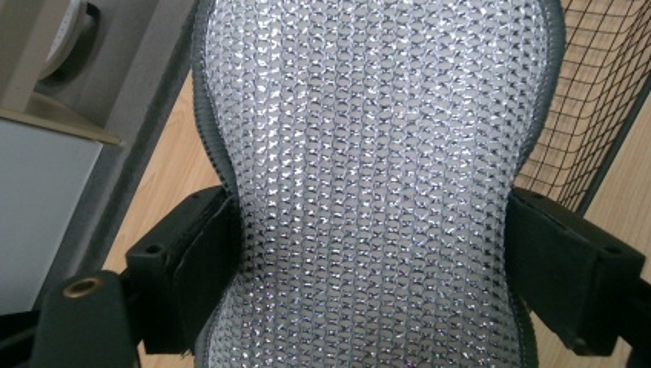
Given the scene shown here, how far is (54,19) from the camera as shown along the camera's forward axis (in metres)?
1.078

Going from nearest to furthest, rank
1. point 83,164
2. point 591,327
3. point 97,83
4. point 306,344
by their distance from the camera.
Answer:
point 591,327
point 306,344
point 83,164
point 97,83

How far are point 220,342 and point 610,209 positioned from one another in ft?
0.854

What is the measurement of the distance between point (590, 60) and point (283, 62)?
265 millimetres

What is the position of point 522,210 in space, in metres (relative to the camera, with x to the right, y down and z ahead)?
(0.046, 0.006, 0.077)

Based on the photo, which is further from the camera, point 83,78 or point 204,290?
point 83,78

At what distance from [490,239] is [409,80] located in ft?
0.143

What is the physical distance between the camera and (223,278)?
0.082 m

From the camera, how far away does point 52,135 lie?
1104 millimetres

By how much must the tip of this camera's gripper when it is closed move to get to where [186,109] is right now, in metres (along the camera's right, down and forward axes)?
(-0.174, -0.096, 0.278)

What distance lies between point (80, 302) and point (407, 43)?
0.083 metres

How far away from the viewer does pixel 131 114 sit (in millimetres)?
1314

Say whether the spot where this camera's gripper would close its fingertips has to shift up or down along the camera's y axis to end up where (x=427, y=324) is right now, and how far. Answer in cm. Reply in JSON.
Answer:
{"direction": "down", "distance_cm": 2.7}

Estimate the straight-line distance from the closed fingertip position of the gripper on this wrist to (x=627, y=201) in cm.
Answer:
21.9

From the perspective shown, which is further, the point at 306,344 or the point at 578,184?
the point at 578,184

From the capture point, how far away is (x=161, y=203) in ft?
1.275

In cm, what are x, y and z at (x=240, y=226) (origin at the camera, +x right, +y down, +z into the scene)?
(-2.2, 1.1, 8.5)

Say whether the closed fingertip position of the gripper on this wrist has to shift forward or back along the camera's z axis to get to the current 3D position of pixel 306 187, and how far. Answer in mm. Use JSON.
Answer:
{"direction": "back", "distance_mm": 33}

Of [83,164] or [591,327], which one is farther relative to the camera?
[83,164]

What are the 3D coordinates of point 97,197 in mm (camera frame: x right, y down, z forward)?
(-894, 50, 1296)

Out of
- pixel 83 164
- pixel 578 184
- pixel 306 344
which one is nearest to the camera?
pixel 306 344

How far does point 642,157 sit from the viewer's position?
220mm

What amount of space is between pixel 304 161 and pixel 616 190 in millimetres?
248

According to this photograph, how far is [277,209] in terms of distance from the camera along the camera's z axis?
0.082 meters

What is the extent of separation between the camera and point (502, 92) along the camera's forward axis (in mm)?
77

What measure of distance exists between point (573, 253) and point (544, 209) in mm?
13

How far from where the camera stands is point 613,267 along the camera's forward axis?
59 mm
